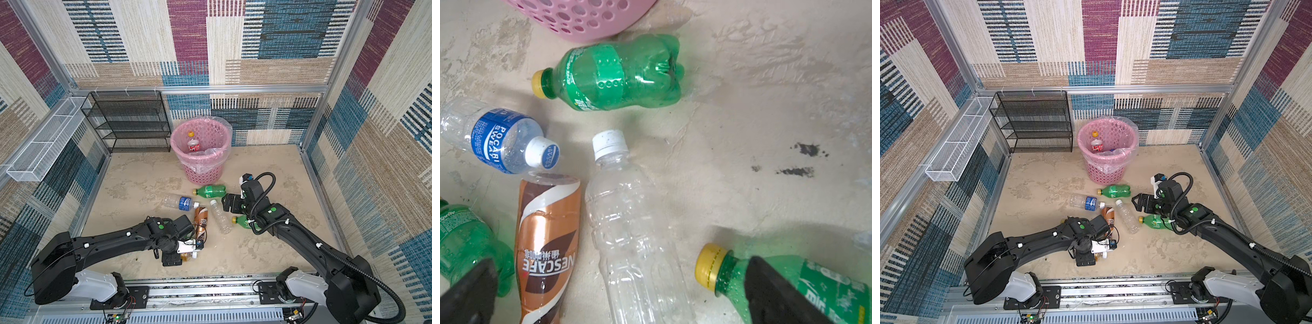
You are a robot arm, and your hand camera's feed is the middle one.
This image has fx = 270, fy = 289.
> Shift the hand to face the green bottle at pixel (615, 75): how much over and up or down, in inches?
0 inches to the left / 1 inch up
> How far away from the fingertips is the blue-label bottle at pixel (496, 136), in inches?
9 inches
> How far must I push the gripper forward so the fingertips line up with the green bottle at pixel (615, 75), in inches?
6 inches
